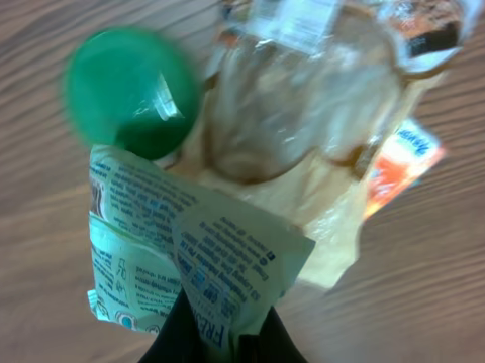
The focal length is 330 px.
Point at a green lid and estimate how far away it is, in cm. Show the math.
Position in the image: (132, 87)
Edge pixels: (67, 73), (198, 109)
Span in the image = sqrt((198 - 67)^2 + (109 - 73)^2) = 136 px
Actual span ≈ 6.2 cm
Depth = focal length * actual span / span in the image = 330 * 6.2 / 136 = 15.0 cm
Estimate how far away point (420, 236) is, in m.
0.28
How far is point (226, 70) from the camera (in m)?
0.23
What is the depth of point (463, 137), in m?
0.25
